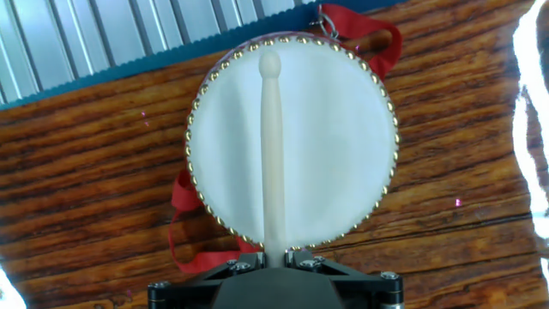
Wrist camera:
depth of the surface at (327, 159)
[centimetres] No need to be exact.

About 29 centimetres.

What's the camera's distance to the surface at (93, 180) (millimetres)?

About 412 millimetres.

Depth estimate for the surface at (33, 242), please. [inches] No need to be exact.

About 17 inches.

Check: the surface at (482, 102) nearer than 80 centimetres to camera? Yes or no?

Yes.

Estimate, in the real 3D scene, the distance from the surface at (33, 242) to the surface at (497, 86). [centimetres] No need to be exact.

About 52 centimetres.

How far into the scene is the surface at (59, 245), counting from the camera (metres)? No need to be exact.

About 0.42 metres.

